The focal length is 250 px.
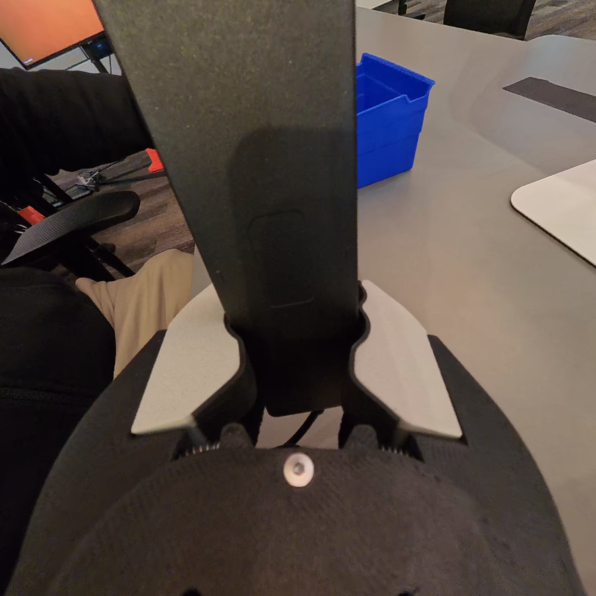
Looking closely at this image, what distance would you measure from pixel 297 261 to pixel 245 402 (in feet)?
0.146

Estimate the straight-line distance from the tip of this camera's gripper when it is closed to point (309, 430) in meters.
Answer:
0.139

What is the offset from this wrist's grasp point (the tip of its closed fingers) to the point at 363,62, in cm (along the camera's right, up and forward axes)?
(10.7, 37.6, 26.6)

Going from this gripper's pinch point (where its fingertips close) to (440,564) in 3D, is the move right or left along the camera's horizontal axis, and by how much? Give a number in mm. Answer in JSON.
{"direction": "right", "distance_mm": 22}

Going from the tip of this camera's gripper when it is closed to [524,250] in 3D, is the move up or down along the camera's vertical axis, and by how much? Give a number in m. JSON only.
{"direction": "up", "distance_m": 0.037}

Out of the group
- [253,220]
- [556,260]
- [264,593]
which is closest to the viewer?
[264,593]

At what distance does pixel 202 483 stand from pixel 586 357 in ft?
0.901

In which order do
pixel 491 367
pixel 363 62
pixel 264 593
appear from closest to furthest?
pixel 264 593, pixel 491 367, pixel 363 62

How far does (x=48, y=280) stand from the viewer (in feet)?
0.940

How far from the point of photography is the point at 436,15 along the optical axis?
2921mm

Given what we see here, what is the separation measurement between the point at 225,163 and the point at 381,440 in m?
0.082

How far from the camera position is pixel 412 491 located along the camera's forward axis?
0.047 meters

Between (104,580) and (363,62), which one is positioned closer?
(104,580)

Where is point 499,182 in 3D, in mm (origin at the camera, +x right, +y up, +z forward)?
(251, 143, 310)

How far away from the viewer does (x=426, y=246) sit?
0.285 metres

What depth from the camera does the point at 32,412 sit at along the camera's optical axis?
8.44 inches

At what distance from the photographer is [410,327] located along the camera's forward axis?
9.1cm

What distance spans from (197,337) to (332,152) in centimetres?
7.0

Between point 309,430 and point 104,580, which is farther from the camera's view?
point 309,430

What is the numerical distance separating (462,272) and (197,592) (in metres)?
0.294

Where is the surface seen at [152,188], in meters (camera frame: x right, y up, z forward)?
(-1.336, 1.005, 2.302)

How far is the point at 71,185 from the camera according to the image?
9.294 ft

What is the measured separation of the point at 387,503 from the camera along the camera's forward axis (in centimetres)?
4.5

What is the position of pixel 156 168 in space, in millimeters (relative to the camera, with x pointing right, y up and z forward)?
(-1378, 1265, 2441)

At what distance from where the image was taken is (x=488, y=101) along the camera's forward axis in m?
0.420

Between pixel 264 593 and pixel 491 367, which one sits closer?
pixel 264 593

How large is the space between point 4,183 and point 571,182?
638mm
